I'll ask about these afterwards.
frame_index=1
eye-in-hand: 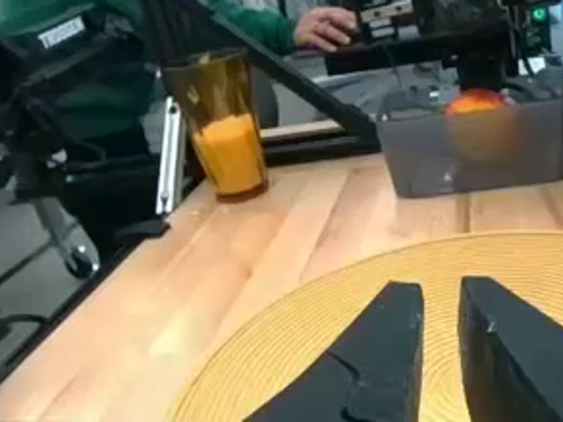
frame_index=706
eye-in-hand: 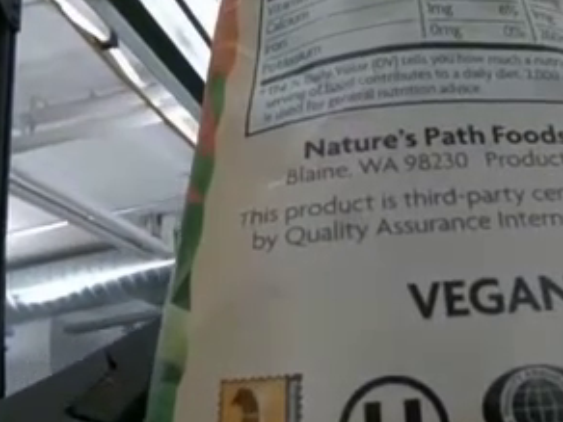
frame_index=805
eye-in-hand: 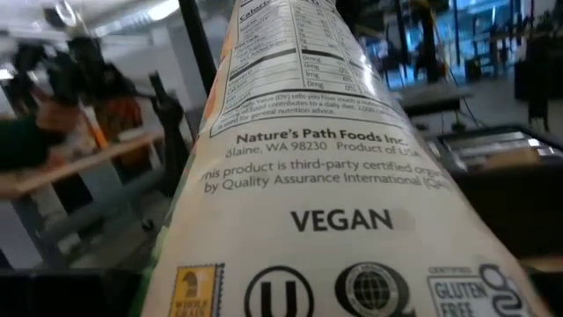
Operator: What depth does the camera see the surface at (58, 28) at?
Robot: 403 centimeters
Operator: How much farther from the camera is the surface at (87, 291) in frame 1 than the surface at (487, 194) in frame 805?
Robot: 12 centimeters
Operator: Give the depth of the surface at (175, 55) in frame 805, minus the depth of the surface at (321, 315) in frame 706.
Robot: 432 centimeters
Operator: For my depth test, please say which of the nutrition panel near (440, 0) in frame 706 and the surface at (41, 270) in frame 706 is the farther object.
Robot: the surface at (41, 270) in frame 706
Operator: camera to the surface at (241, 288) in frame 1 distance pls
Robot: 51 centimeters
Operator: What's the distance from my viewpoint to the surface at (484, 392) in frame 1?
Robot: 9 centimeters
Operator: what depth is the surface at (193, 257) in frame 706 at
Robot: 7 centimeters
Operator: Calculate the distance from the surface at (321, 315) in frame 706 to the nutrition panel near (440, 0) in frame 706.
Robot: 5 centimeters
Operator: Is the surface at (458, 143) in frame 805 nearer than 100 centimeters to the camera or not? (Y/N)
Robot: Y
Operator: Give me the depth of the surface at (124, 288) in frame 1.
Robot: 56 centimeters
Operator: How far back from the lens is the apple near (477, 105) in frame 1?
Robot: 56 centimeters
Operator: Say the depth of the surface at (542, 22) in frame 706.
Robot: 8 centimeters
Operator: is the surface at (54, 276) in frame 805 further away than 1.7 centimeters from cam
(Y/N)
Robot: Y
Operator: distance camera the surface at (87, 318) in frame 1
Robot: 52 centimeters
